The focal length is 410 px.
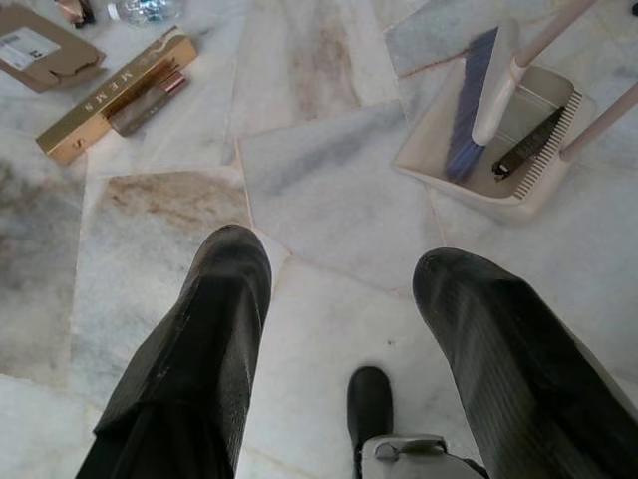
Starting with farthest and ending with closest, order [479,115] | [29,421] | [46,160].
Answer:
[46,160] → [29,421] → [479,115]

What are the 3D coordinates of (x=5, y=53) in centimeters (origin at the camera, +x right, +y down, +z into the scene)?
(-64.2, -38.4, 81.6)

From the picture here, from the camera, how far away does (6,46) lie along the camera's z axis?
82.6cm

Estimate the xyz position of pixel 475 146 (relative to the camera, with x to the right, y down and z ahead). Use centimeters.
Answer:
(24.1, -14.9, 62.6)

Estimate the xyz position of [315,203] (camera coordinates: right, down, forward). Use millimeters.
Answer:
(-11, -72, 761)

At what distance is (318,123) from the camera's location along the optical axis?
0.80 meters

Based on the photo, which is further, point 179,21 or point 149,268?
point 179,21

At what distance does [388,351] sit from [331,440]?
176mm

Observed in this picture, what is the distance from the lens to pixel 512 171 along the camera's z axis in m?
0.67

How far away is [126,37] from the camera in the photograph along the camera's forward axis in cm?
86.9

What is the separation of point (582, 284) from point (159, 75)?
0.89 metres

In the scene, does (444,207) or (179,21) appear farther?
(179,21)

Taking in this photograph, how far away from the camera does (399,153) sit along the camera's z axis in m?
0.77

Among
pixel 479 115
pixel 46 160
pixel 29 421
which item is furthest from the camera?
pixel 46 160

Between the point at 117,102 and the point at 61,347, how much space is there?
0.48 metres

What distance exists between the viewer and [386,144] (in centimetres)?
77.6

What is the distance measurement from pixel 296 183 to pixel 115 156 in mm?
379

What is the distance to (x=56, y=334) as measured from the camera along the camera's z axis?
2.452 feet

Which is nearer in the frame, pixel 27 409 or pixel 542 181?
pixel 542 181

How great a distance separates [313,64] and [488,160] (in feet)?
1.31

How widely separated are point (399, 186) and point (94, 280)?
1.983 feet

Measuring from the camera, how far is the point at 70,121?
77.4 cm

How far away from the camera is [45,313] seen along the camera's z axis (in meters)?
0.76
